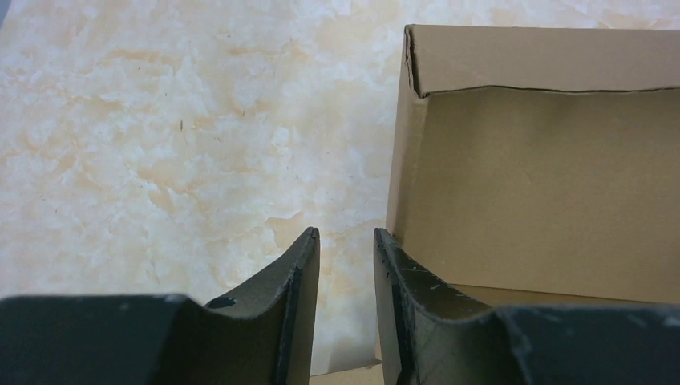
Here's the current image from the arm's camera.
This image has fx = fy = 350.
Prompt: In this image, which is closer: the spot at (285,288) or the spot at (356,241)?
Response: the spot at (285,288)

Prompt: I need to know: is the spot at (288,297) over 10 cm from the camera? Return a boolean.
Response: false

Prompt: Which sits closer to the camera, the spot at (283,314) or the spot at (78,245), in this frame?
Response: the spot at (283,314)

